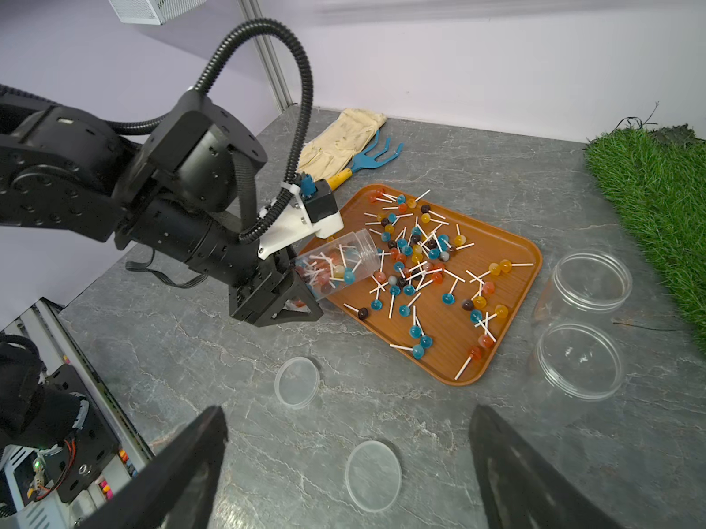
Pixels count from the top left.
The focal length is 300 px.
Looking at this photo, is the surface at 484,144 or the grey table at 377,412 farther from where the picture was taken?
The surface at 484,144.
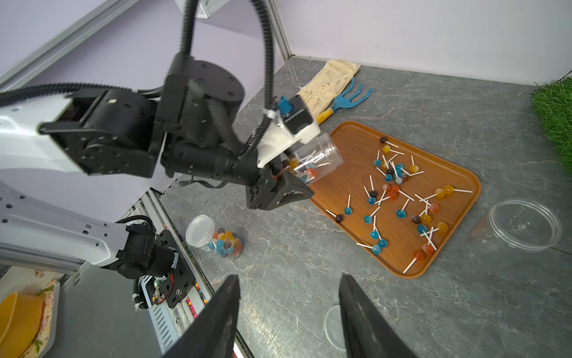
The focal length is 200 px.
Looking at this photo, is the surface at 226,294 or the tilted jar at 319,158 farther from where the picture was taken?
The tilted jar at 319,158.
